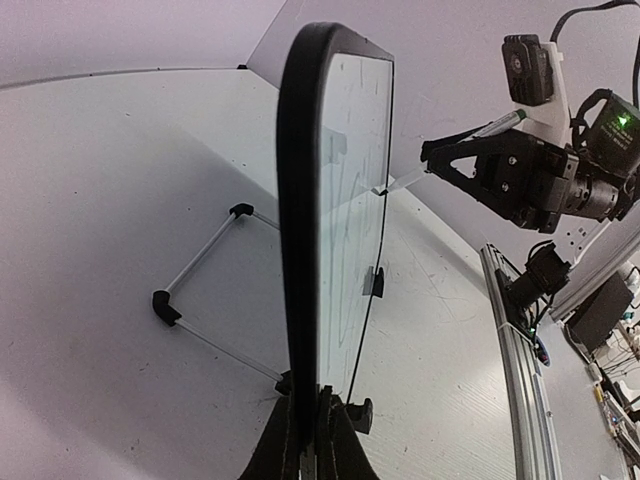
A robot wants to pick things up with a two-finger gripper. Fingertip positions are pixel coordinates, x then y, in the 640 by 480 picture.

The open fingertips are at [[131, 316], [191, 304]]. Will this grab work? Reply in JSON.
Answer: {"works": true}

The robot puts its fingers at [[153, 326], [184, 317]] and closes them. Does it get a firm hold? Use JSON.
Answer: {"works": true}

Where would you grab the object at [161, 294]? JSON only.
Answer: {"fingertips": [[139, 315], [185, 305]]}

